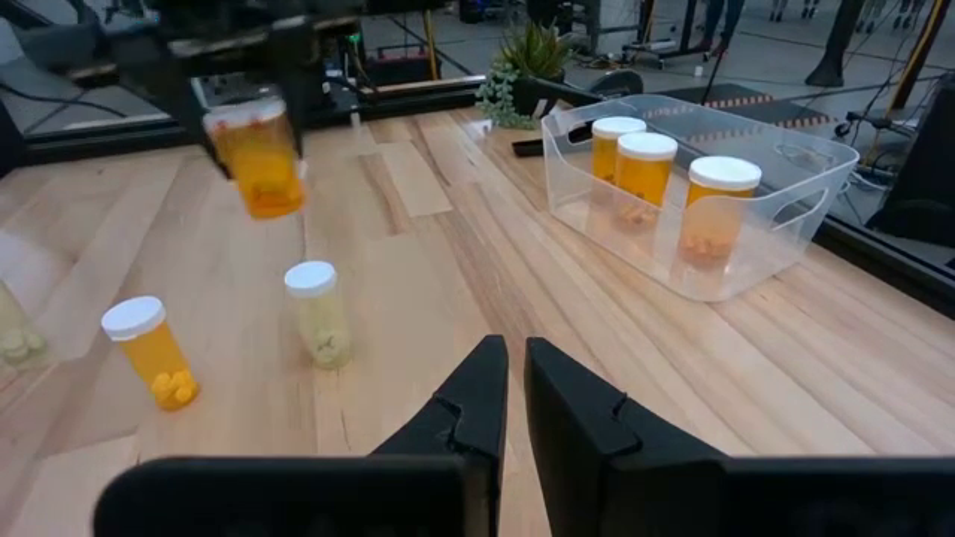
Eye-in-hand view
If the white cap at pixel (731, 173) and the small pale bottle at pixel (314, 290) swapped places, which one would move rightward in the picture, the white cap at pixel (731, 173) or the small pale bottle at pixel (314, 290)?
The small pale bottle

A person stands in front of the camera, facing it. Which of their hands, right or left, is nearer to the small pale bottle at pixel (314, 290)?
Right

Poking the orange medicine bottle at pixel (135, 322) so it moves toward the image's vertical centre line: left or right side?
Left

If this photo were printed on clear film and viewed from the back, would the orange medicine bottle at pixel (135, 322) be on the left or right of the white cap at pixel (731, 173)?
Right

